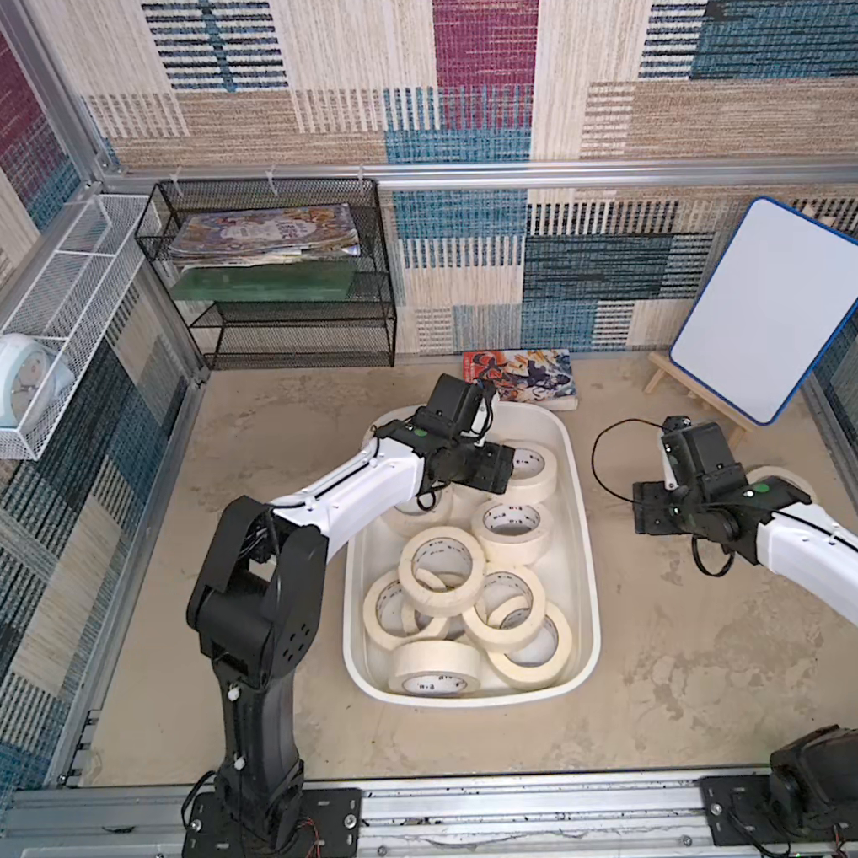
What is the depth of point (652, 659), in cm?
87.3
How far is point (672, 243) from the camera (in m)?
1.107
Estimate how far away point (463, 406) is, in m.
0.767
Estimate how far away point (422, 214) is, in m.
1.048
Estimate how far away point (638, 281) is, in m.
1.162
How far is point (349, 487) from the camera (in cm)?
59.2
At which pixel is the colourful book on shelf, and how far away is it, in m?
(310, 230), 0.878 m
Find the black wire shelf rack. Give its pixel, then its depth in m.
(290, 266), 0.828 m
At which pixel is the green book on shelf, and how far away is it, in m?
(312, 279), 1.041 m
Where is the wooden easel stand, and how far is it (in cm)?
(663, 367), 111.6 cm
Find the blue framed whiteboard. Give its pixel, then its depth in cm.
(781, 281), 87.7 cm
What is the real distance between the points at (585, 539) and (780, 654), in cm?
30.6
